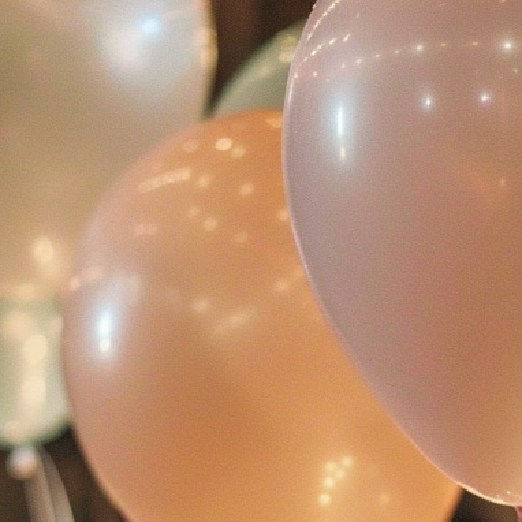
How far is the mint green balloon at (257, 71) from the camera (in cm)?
235.9
